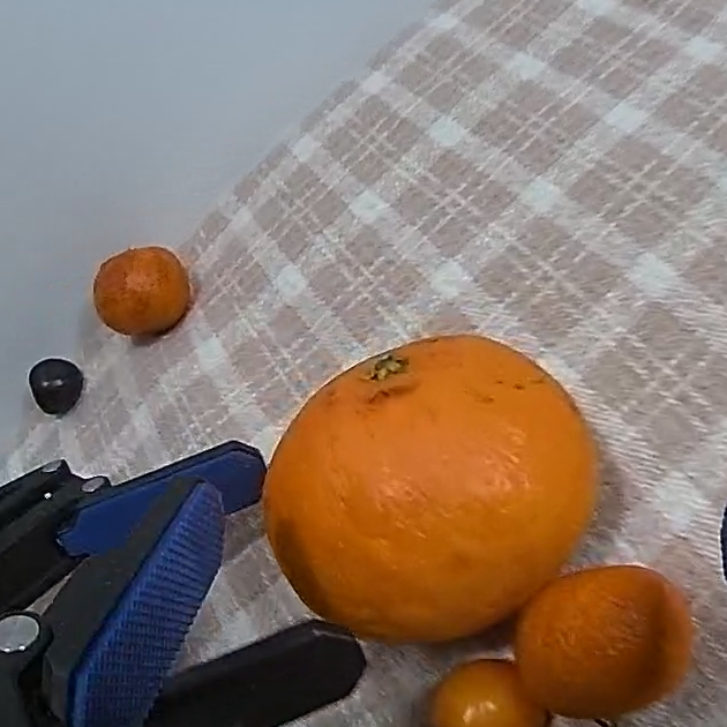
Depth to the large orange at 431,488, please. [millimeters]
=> About 124 millimeters
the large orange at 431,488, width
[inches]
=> About 2.7 inches
